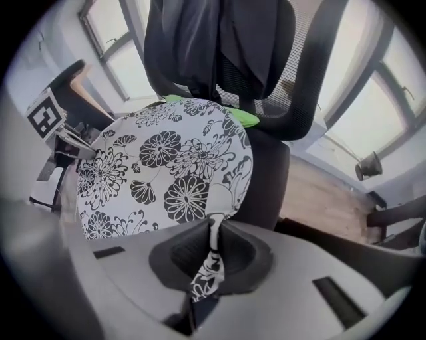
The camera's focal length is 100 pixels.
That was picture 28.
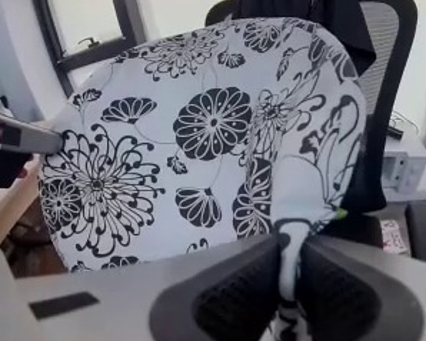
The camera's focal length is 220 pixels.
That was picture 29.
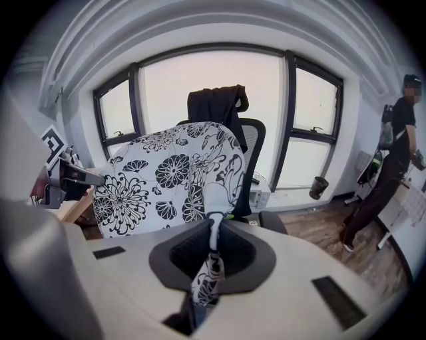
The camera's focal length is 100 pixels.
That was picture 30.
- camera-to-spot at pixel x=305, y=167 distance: 105.6 centimetres
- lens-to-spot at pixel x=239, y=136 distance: 44.7 centimetres
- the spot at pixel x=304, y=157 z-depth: 99.7 centimetres
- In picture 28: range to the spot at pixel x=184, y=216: 12.4 centimetres
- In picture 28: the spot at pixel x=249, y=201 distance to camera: 13.9 centimetres
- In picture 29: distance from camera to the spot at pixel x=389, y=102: 32.4 centimetres
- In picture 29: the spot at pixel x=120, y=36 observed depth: 117.5 centimetres
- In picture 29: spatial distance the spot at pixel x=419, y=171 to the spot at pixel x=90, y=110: 106.9 centimetres
